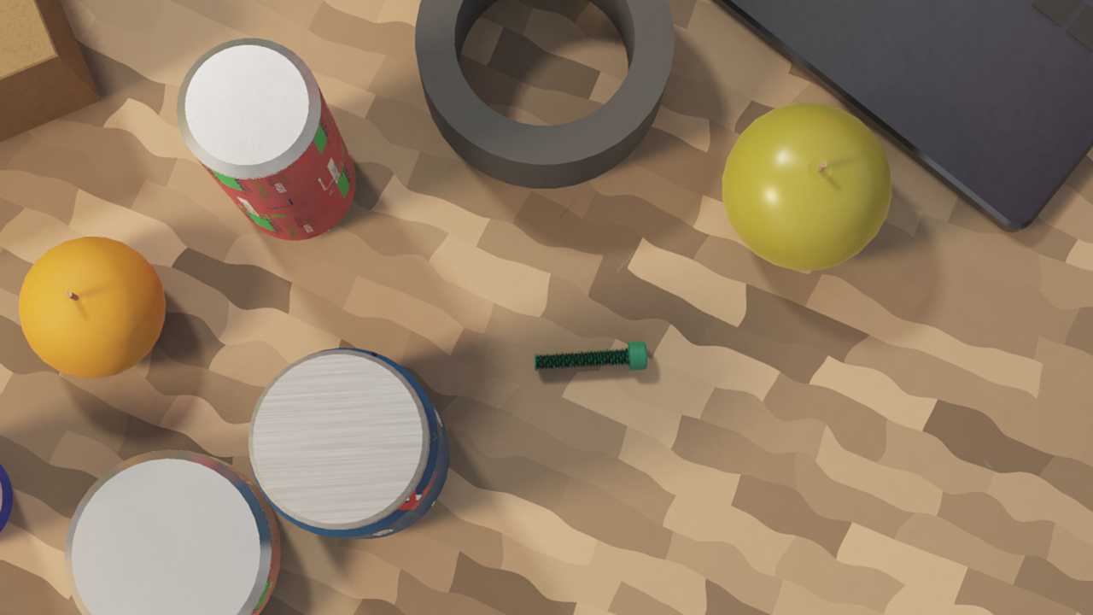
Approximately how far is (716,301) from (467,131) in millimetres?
135

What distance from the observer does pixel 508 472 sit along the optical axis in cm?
73.3

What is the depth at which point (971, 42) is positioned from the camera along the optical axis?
29.51 inches

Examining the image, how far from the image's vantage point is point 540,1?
763mm

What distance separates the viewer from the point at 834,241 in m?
0.69

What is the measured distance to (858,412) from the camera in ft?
2.42

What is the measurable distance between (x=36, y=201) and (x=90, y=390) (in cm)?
8.8

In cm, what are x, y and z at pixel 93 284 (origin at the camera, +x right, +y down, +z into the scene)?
(-18.4, -0.9, 68.8)

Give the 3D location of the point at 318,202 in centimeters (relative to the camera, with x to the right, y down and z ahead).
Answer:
(-9.3, -4.3, 69.1)

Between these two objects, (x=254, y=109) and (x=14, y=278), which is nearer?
(x=254, y=109)

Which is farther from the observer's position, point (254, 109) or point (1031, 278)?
point (1031, 278)

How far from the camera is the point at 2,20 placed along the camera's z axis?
68.7 cm

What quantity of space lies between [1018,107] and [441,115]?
0.26 m

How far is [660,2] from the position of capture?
713 millimetres

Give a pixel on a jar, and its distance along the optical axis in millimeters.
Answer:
(348, 445), 618 millimeters

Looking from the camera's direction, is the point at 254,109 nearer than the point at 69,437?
Yes

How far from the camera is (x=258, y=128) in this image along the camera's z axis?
61.6 cm

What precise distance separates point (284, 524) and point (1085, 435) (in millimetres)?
350
